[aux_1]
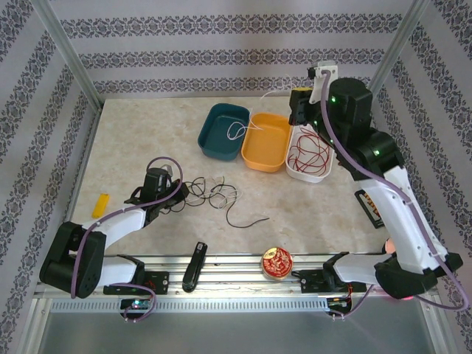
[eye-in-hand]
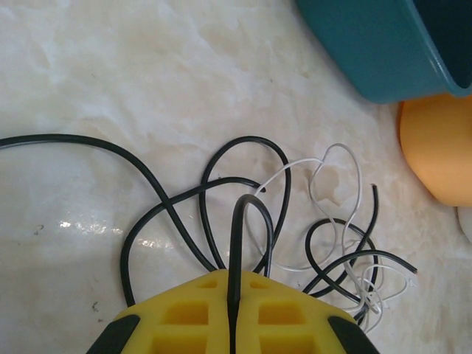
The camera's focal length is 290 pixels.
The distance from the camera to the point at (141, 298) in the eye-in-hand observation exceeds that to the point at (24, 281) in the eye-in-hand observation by 2.3 cm.
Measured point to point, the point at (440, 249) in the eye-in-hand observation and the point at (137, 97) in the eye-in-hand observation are 35.6 cm apart.
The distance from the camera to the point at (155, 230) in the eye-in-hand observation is 13.0 cm.
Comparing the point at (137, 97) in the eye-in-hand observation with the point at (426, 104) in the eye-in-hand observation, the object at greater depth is the point at (426, 104) in the eye-in-hand observation.
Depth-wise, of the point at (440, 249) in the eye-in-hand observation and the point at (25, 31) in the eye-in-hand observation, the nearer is the point at (25, 31) in the eye-in-hand observation.
